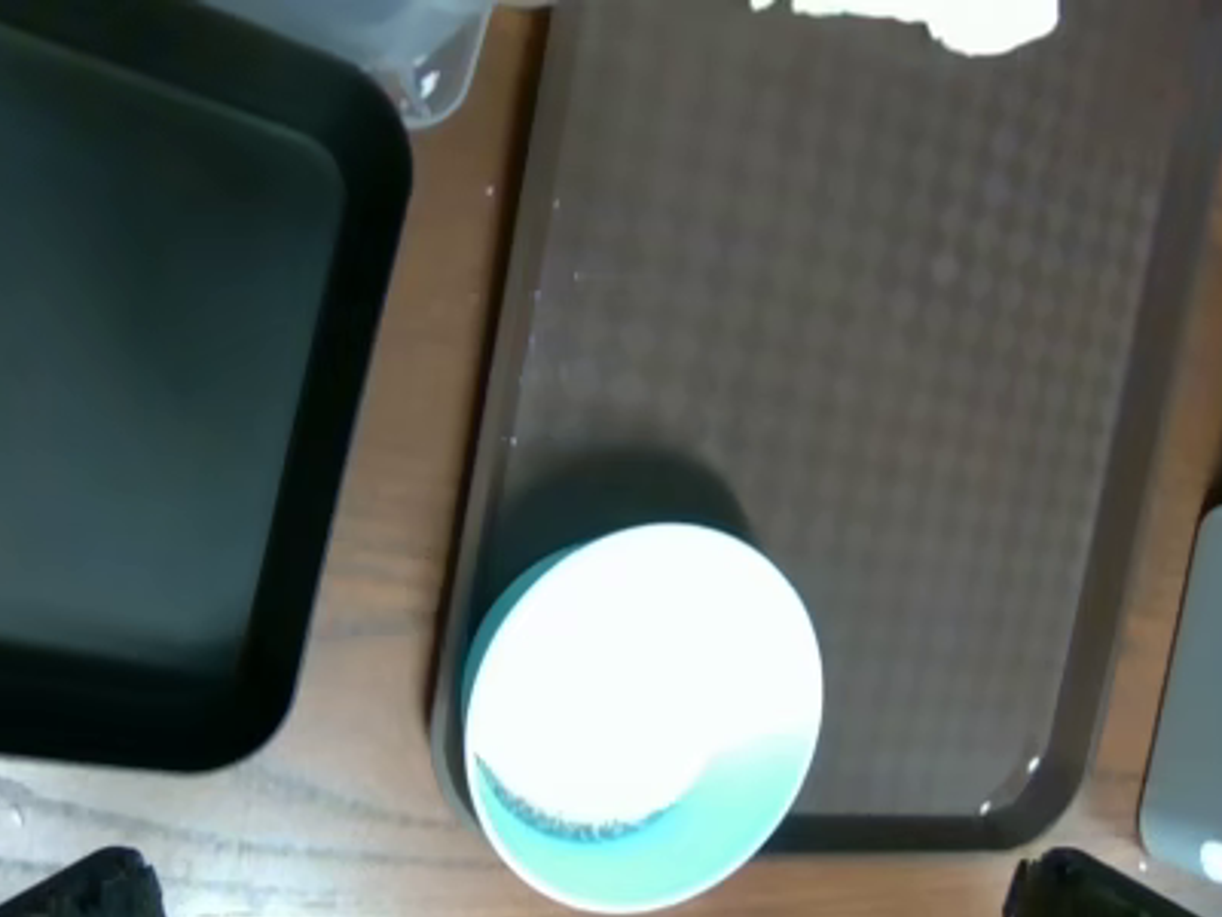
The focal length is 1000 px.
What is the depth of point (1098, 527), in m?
0.43
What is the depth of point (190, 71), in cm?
25.8
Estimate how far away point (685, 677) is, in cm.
33.9
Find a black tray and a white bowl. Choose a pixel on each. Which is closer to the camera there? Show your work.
Black tray: at (4, 224), depth ≈ 25.3 cm
White bowl: at (643, 652), depth ≈ 33.2 cm
Compare the depths: 25.3 < 33.2
Closer: black tray
